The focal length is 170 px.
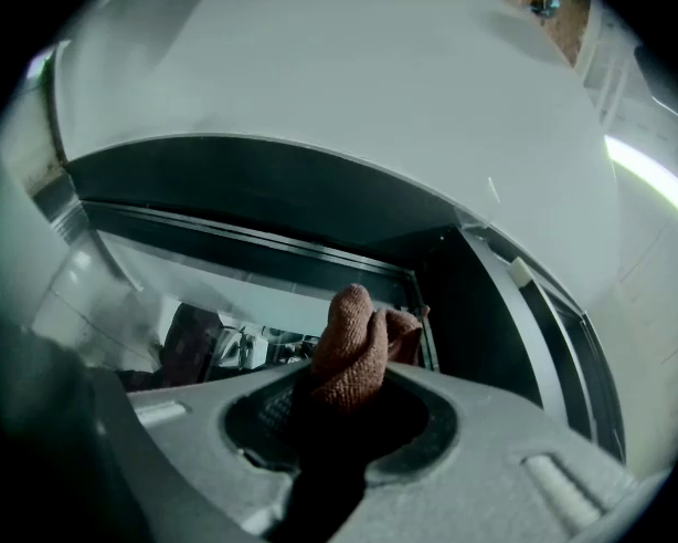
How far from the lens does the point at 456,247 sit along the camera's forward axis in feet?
0.528

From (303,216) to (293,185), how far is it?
0.035 metres

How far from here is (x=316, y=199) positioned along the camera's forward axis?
16.3 centimetres

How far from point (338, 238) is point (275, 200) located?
0.269 ft

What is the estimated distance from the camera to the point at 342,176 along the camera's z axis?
5.71 inches

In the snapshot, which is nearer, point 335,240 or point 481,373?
point 481,373

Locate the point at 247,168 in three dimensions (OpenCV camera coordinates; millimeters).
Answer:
(-93, -104, 142)

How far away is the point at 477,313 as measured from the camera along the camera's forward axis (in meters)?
0.118

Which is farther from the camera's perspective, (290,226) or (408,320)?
(290,226)

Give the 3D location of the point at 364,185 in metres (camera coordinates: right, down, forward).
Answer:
(0.025, -0.083, 0.149)

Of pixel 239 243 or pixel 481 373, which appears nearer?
pixel 481 373

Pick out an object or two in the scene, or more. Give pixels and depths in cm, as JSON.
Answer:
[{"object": "cloth", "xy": [350, 344], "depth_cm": 8.1}]

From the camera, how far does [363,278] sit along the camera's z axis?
0.234 metres

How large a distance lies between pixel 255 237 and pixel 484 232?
289 mm

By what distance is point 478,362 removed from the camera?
0.333 ft

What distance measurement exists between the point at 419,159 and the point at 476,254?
120 mm

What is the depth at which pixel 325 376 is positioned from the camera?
76 mm

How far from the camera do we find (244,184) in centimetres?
15.4
